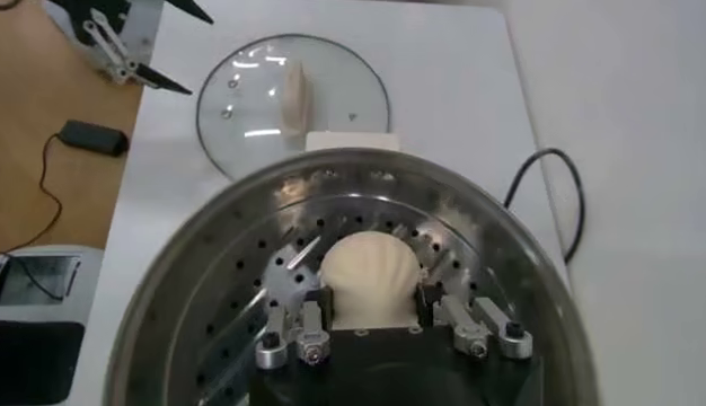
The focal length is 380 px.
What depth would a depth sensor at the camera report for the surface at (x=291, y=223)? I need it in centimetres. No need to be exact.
about 31 cm
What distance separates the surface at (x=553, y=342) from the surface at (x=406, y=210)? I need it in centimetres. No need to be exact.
about 14 cm
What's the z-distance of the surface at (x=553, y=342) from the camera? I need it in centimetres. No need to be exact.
about 24 cm
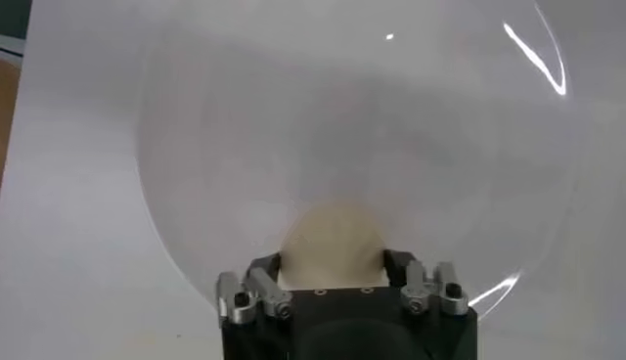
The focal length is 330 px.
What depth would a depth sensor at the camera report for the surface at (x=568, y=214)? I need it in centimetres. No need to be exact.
about 26 cm
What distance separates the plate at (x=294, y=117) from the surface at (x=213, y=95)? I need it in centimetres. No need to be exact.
about 6 cm
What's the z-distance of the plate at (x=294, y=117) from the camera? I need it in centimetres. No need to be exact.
about 24 cm
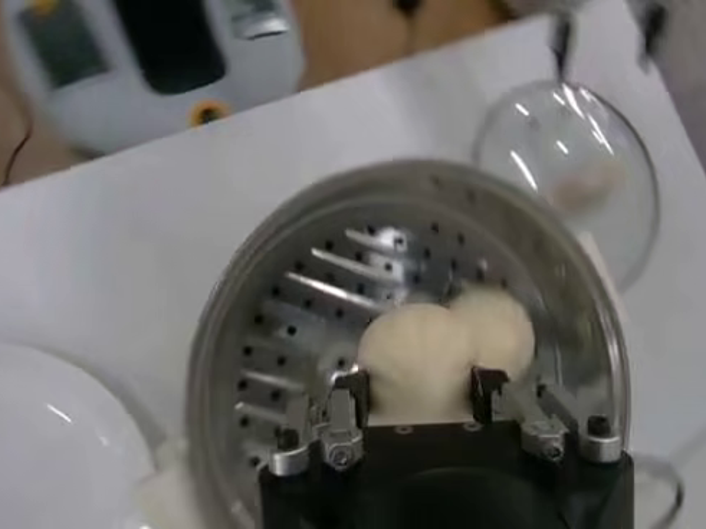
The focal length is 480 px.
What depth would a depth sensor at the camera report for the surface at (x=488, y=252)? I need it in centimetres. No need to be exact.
about 38 cm
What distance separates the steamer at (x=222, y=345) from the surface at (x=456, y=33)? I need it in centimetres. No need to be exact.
about 146 cm
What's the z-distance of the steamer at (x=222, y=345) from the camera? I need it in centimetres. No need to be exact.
about 31 cm
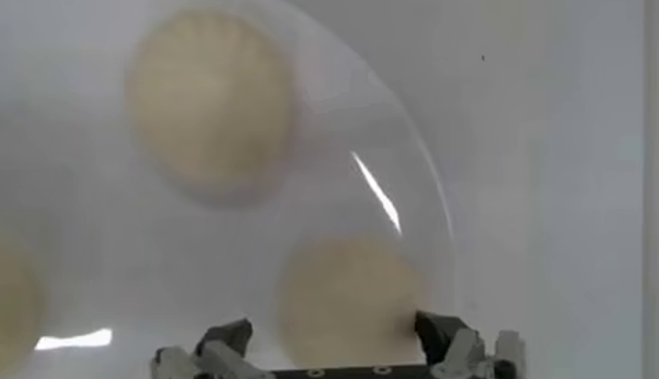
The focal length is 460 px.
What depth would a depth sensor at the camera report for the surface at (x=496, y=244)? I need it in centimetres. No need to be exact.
about 30 cm
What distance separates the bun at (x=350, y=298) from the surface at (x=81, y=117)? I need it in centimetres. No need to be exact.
about 17 cm
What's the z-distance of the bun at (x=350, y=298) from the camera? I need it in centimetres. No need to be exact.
about 26 cm
